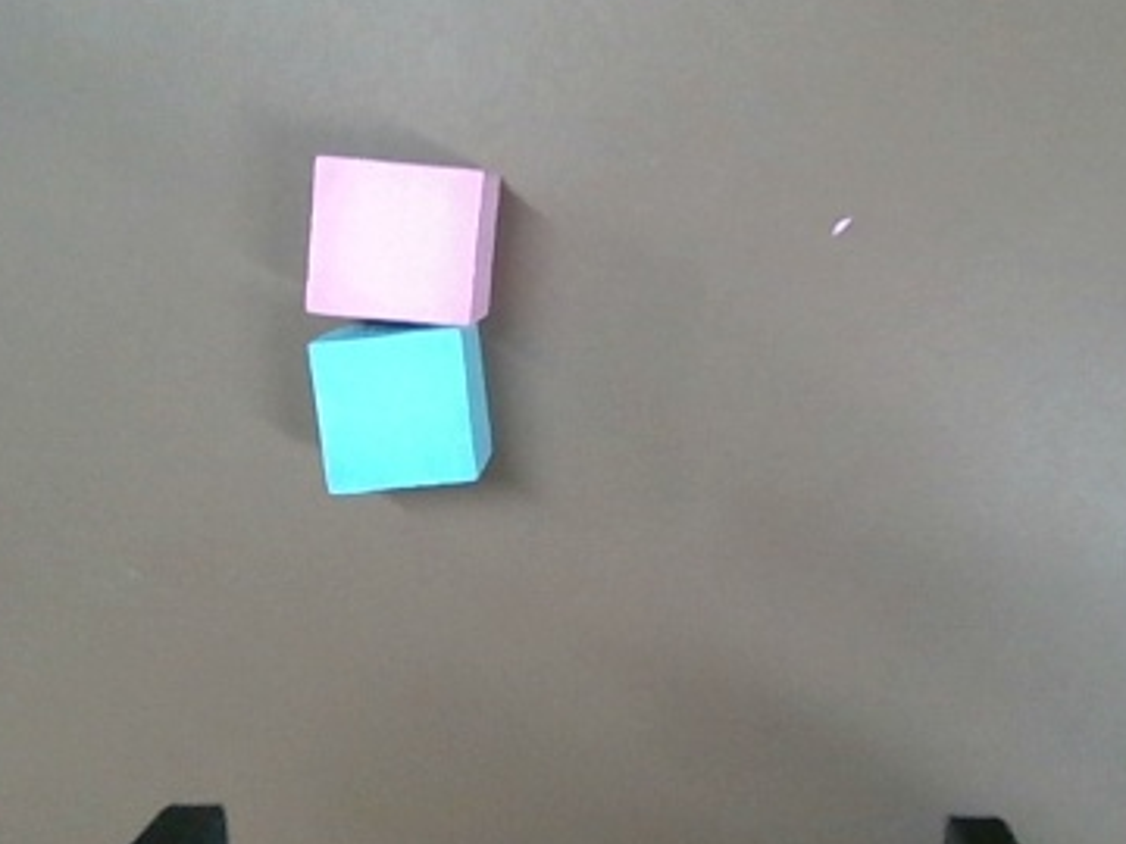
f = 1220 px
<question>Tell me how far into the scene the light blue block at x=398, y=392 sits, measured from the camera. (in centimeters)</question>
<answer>47.0 cm.</answer>
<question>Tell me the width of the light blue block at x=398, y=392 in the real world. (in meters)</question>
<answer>0.064 m.</answer>
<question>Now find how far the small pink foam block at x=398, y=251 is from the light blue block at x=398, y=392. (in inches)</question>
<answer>2.1 in.</answer>
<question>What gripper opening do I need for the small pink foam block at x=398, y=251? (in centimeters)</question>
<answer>6.8 cm.</answer>
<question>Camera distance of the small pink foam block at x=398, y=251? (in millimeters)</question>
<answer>461 mm.</answer>
